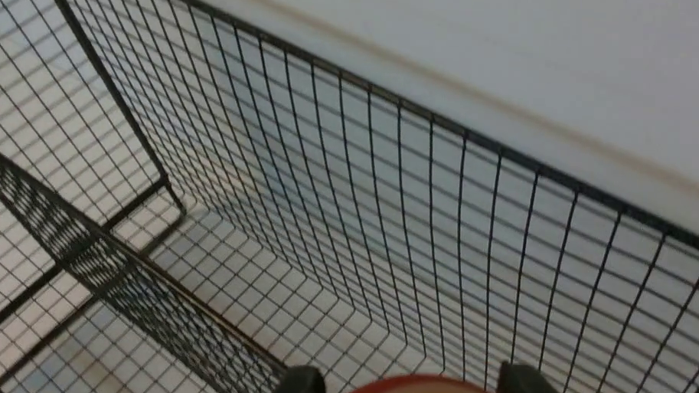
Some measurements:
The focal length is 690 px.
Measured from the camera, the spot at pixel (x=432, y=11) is 29.8 cm away.
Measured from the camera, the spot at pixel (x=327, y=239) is 49.9 cm away.
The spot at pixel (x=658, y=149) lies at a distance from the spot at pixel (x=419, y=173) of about 12.1 cm.
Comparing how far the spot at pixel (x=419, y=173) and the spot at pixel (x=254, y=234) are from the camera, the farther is the spot at pixel (x=254, y=234).
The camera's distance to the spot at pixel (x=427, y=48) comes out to 31.7 cm.
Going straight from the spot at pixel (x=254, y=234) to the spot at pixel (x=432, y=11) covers 26.4 cm.
